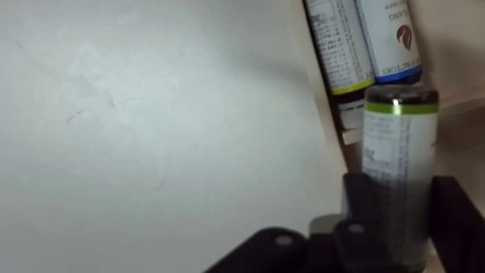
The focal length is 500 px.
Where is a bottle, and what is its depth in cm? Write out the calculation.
Pixel: (398, 143)
Edges: (366, 174), (431, 179)
Size in the image = sqrt((431 - 366)^2 + (179 - 174)^2) = 65 px
True size ≈ 2.1 cm
Depth = focal length * true size / size in the image = 500 * 2.1 / 65 = 16.2 cm
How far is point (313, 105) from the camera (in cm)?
27.7
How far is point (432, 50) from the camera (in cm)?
26.7
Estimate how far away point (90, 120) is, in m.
0.280
